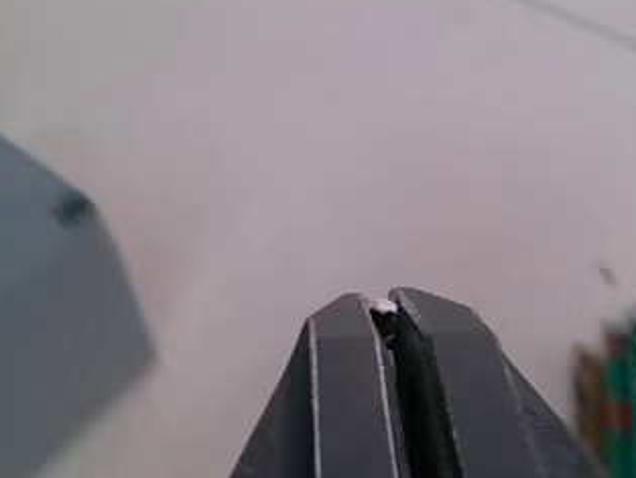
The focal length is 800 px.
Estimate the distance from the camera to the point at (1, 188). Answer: 6.7 inches
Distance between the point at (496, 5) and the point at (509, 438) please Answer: 10.5 inches
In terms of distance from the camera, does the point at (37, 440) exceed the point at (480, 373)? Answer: Yes
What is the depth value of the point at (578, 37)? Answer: 11.5 inches
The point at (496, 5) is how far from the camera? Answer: 12.1 inches
